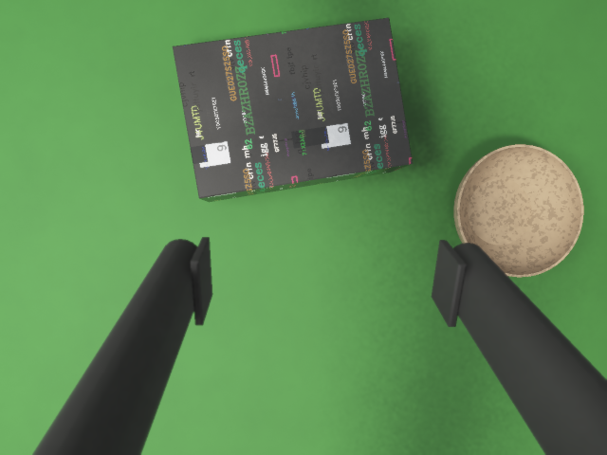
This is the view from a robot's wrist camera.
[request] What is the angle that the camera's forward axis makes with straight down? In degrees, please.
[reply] 5
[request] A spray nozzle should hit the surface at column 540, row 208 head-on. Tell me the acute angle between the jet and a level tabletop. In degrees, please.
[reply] 53
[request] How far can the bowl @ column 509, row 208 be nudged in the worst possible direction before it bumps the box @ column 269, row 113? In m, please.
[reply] 0.047
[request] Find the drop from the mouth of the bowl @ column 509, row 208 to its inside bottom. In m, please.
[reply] 0.031
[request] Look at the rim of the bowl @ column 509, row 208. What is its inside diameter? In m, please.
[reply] 0.098
